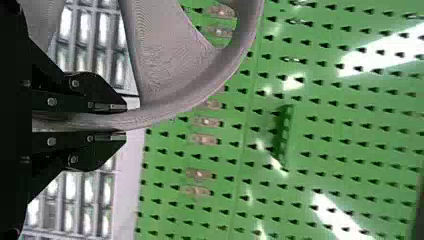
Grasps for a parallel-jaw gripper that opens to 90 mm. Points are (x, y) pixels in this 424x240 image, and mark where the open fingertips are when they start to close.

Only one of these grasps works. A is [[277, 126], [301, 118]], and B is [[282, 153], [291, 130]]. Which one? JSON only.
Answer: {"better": "A", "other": "too_narrow"}

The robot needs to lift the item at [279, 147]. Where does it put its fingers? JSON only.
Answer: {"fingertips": [[274, 141], [299, 143]]}

